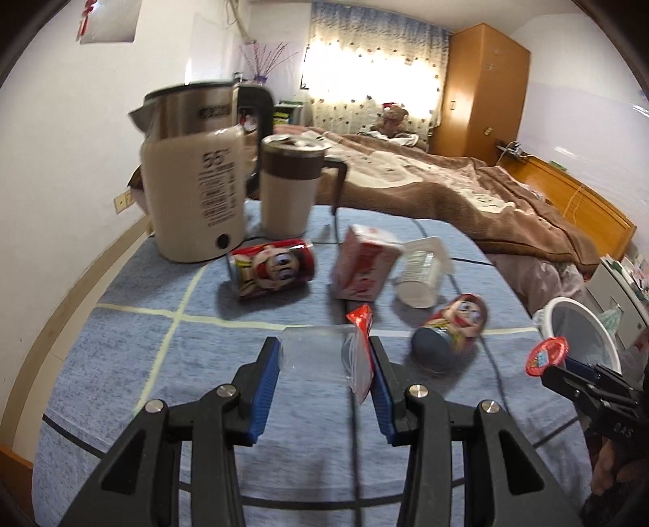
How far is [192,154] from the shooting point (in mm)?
209

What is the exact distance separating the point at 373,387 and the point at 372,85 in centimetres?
284.5

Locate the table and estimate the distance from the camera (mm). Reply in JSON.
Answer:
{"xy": [142, 365], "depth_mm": 166}

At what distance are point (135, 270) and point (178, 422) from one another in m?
0.281

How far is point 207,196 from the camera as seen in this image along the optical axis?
0.814ft

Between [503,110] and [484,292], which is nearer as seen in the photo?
[484,292]

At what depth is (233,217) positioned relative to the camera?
293mm

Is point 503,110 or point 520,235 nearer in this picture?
point 520,235

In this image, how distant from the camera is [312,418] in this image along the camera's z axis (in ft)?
0.534

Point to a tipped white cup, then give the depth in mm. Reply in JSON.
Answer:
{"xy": [422, 272], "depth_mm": 245}

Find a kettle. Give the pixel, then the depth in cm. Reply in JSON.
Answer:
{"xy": [195, 195], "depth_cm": 23.9}

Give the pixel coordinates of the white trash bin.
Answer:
(584, 324)

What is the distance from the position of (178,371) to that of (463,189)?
4.171 feet

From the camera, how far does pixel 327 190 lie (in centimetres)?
58.2

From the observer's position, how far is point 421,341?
0.200 metres

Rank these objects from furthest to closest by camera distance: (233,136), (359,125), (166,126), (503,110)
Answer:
1. (359,125)
2. (503,110)
3. (233,136)
4. (166,126)

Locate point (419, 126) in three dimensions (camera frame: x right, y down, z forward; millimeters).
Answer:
(1051, -1633, 2157)

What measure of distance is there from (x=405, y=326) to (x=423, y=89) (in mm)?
2794

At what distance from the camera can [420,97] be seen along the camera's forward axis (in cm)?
195.7

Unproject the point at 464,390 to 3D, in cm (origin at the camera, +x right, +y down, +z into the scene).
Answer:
(13.3, 10.4, 18.7)

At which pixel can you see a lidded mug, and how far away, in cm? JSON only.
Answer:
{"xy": [290, 183], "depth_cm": 29.2}

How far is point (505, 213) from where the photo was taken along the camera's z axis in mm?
717

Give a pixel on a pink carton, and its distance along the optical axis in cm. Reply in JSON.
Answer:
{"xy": [361, 266], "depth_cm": 23.6}
